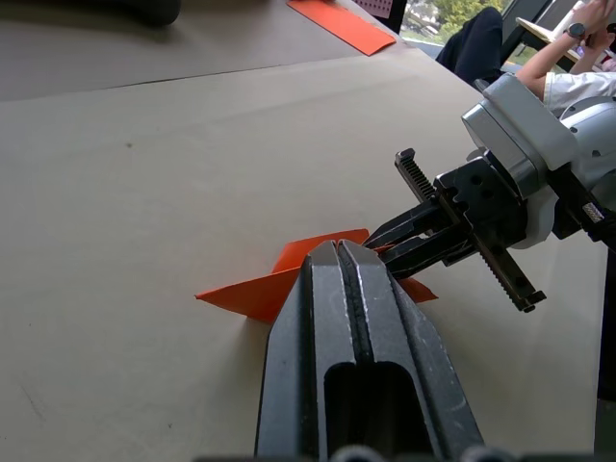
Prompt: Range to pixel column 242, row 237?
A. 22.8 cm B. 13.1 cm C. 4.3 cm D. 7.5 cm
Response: A

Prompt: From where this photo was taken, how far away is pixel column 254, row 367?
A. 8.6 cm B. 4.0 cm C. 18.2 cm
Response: C

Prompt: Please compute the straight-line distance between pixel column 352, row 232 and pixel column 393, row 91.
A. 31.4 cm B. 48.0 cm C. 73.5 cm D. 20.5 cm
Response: A

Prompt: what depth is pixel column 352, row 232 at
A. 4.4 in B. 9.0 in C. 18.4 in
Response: B

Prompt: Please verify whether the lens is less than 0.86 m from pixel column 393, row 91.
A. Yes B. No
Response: A

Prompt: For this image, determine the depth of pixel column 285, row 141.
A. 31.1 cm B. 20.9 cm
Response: A

